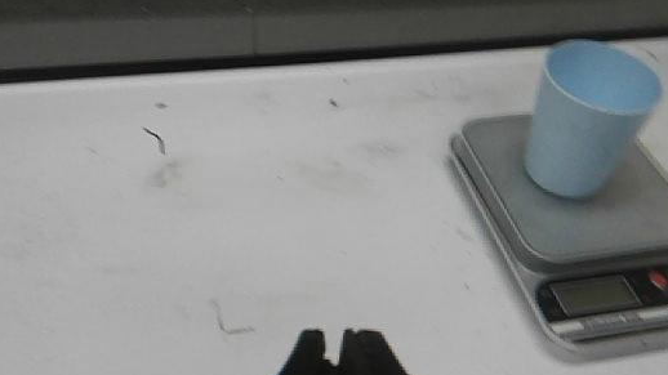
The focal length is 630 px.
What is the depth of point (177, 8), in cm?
52.8
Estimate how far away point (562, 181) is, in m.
0.43
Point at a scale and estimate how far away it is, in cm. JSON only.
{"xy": [614, 272], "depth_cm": 42.5}
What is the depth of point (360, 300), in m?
0.42
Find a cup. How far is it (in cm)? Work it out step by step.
Location: (571, 121)
Edge pixels: (546, 190), (617, 49)
Size in pixels = sqrt((617 - 546)**2 + (190 - 49)**2) = 158 px
Real size ~ 10.3 cm
Depth = focal length * real size / size in pixels = 630 * 10.3 / 158 = 41.1 cm
